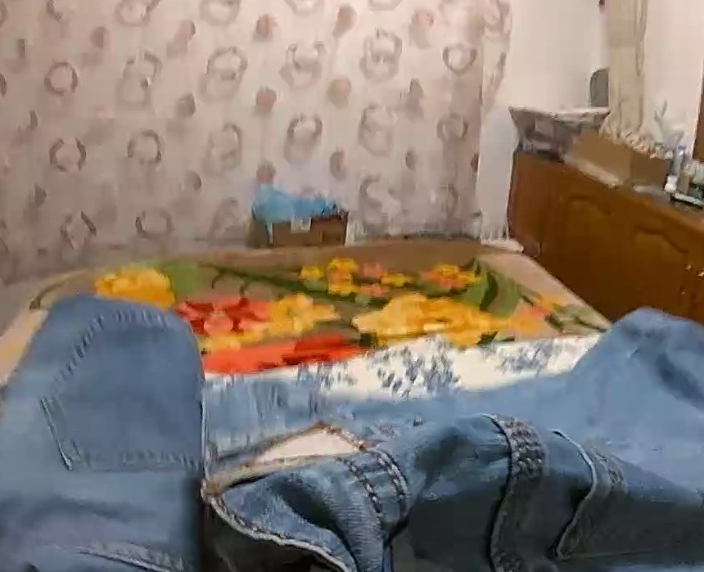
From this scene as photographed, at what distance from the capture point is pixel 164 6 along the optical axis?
1721mm

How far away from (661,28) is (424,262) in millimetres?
1715

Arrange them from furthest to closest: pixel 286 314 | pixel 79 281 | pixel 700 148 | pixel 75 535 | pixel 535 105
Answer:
1. pixel 535 105
2. pixel 700 148
3. pixel 79 281
4. pixel 286 314
5. pixel 75 535

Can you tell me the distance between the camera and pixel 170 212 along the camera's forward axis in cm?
203.2

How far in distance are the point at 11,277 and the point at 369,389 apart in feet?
7.109

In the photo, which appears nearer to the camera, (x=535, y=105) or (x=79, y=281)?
(x=79, y=281)

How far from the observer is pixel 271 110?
6.562ft

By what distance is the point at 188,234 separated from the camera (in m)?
2.083

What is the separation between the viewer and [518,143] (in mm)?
2345

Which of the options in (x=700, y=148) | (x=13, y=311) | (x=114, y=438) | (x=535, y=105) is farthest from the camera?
(x=535, y=105)

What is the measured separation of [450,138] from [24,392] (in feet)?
7.099

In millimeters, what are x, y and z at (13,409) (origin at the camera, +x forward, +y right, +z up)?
(282, -232, -70)

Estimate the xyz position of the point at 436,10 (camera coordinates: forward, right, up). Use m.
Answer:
(1.983, 0.352, 1.244)

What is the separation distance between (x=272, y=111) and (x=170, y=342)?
182.1cm

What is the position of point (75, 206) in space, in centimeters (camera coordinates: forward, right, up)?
(191.2, -115.5, 39.2)

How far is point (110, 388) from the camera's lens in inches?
12.36

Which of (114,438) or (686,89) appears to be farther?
(686,89)

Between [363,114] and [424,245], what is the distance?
2.655ft

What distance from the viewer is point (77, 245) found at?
196.6cm

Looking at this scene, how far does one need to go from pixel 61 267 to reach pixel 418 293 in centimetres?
162.2

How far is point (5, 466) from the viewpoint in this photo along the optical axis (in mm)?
225

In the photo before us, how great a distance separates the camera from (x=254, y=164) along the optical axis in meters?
2.057
